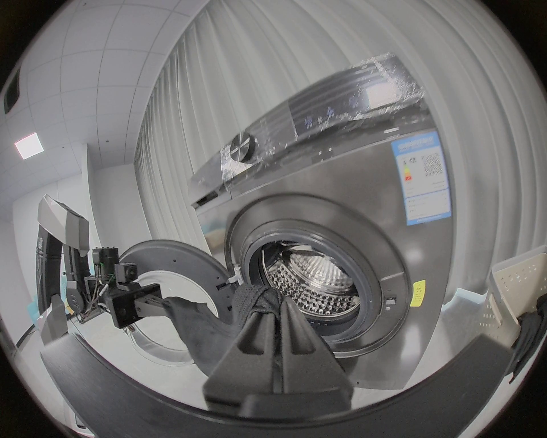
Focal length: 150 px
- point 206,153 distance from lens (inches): 37
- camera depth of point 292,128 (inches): 8
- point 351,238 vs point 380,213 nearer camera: point 380,213
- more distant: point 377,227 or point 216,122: point 216,122
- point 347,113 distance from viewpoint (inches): 6
